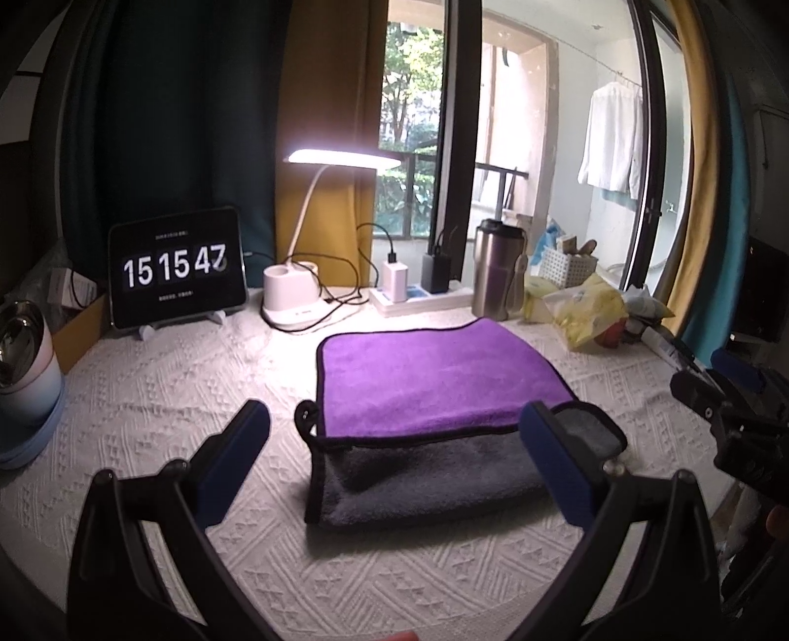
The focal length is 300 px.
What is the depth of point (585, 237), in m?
2.252
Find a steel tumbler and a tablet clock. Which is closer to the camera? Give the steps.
Steel tumbler: at (498, 271), depth ~ 45.9 cm
Tablet clock: at (176, 269), depth ~ 39.3 cm
Comparison: 39.3 < 45.9
Closer: tablet clock
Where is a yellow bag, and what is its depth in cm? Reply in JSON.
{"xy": [587, 311], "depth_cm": 39.2}
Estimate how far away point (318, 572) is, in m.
0.144
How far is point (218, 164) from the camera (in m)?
0.397
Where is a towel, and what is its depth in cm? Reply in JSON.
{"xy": [434, 380], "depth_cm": 34.3}
